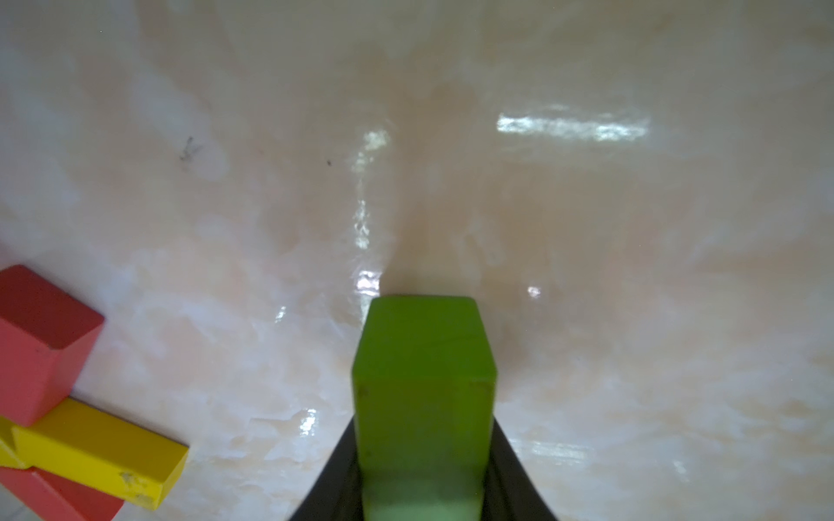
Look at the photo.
Is the TCP nearer the red block at (x=85, y=500) or the green block at (x=424, y=364)? Reply in plain English.
Should be the green block.
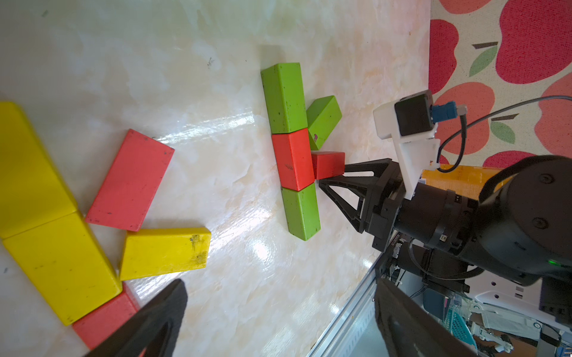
Is the TCP nearer the angled green block at (x=322, y=113) or the red block at (x=120, y=207)? Reply in plain English.
Should be the red block.
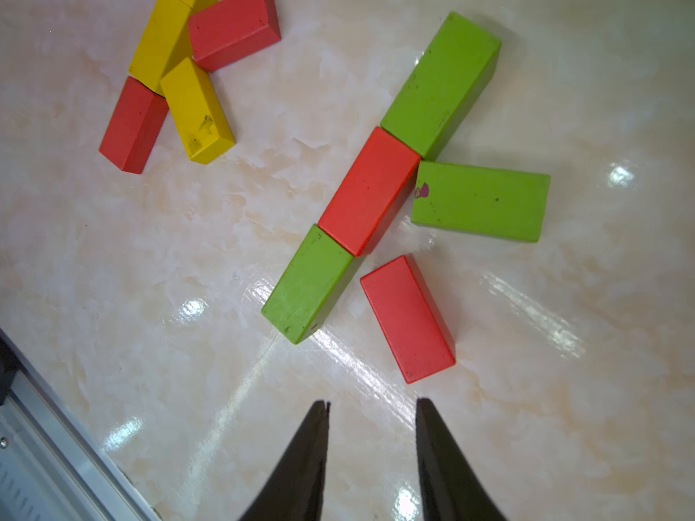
Is the TCP nearer the red building block at (x=139, y=114) or the green block at (x=451, y=74)? Reply in plain English.
Should be the green block.
